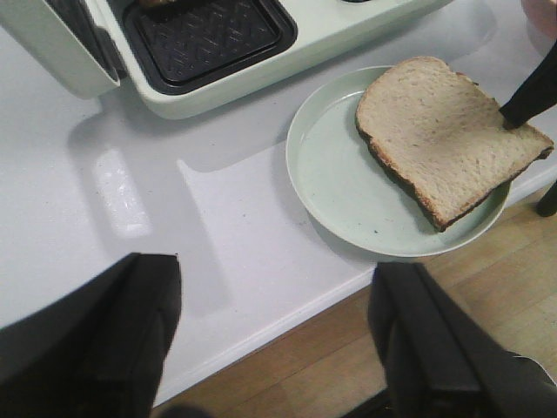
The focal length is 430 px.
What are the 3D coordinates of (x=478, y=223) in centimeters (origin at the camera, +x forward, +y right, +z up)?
(34.0, 15.8, -2.7)

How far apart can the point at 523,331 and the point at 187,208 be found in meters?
1.01

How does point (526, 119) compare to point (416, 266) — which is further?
point (526, 119)

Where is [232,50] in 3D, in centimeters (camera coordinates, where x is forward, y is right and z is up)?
(36.8, -4.0, 12.0)

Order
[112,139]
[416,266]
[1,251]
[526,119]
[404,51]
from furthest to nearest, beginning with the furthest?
[404,51], [112,139], [1,251], [526,119], [416,266]

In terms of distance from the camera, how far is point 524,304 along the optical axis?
106.9 centimetres

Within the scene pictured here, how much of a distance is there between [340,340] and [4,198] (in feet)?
2.79

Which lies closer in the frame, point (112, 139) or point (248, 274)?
point (248, 274)

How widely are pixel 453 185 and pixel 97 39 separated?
29.6cm

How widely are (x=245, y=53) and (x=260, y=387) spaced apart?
85.6 cm

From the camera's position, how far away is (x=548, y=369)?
99.7 centimetres

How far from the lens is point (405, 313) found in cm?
8.9

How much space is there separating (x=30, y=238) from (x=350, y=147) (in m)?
0.28

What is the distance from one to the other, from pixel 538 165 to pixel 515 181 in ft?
0.10

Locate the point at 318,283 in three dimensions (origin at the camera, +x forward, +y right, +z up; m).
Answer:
(0.328, 0.030, -0.072)

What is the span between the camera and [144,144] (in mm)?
393

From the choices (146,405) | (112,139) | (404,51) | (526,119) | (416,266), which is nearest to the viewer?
(146,405)

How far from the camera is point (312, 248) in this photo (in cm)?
34.1

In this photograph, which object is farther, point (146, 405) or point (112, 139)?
point (112, 139)

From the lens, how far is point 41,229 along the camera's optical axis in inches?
14.12

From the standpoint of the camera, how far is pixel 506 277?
110.2 cm

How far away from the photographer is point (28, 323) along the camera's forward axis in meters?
0.08

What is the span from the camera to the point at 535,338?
1031 millimetres
